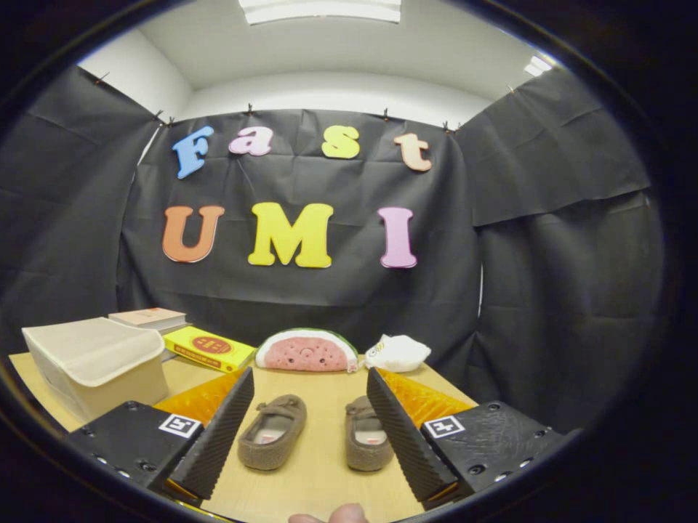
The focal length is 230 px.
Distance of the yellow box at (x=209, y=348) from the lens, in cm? 55.5 cm
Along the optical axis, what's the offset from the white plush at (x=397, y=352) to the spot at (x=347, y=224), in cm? 41.8 cm
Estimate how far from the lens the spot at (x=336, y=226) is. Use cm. 102.6 cm
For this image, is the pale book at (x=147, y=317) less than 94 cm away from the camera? Yes
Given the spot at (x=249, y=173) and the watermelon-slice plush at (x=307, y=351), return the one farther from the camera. The spot at (x=249, y=173)
